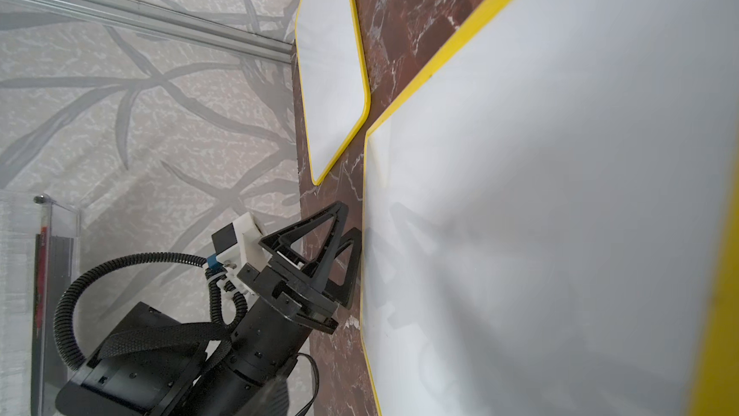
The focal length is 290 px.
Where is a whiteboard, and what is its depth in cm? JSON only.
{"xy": [548, 167], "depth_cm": 14.0}
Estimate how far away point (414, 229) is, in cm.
24.0
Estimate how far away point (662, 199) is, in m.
0.11
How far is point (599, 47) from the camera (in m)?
0.12
